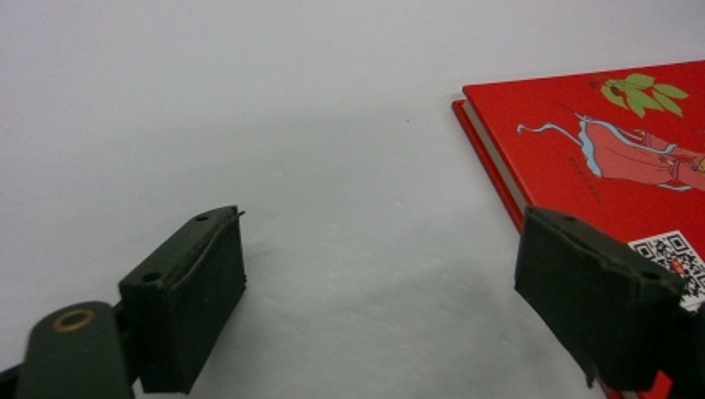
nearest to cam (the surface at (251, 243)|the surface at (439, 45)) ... the surface at (251, 243)
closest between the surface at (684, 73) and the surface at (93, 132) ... the surface at (93, 132)
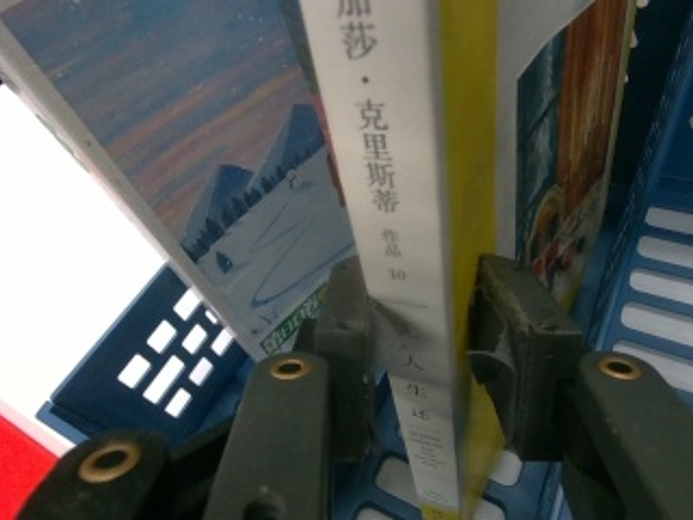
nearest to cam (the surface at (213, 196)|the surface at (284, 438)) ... the surface at (284, 438)
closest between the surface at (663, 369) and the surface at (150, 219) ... the surface at (150, 219)
